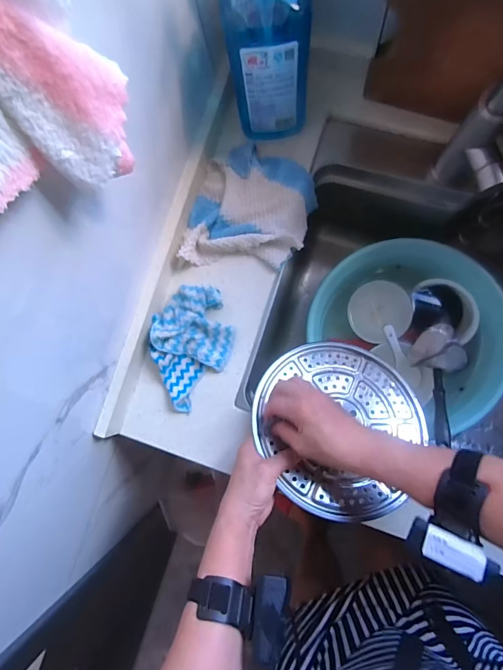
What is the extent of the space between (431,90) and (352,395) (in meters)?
0.41

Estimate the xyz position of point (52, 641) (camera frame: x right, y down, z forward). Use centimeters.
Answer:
(-71.1, 109.8, 132.0)

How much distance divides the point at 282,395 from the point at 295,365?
0.299ft

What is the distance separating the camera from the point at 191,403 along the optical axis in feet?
1.69

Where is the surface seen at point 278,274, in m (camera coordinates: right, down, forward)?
(0.039, -0.087, 0.527)

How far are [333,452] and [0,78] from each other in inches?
15.48

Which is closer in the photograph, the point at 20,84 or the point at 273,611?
the point at 20,84

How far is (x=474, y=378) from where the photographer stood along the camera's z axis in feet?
2.05

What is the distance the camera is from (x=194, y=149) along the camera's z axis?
503 millimetres

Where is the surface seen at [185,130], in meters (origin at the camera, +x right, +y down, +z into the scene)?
(-0.086, -0.266, 0.479)

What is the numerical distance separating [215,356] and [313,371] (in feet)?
0.45

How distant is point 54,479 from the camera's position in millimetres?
427

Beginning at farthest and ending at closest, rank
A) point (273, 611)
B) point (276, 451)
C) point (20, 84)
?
point (276, 451) > point (273, 611) > point (20, 84)

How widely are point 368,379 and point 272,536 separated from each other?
93.3 cm

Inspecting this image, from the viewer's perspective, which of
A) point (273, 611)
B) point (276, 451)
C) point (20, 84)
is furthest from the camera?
point (276, 451)

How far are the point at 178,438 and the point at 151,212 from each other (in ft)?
0.99

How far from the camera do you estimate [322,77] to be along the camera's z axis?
1.721 ft

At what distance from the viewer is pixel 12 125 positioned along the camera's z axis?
0.23 m

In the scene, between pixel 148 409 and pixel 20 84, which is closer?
pixel 20 84

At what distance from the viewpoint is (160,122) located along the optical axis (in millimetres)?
430

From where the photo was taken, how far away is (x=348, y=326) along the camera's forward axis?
0.66 meters

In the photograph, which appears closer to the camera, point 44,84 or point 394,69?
point 44,84

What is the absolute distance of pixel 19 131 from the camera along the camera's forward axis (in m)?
0.23
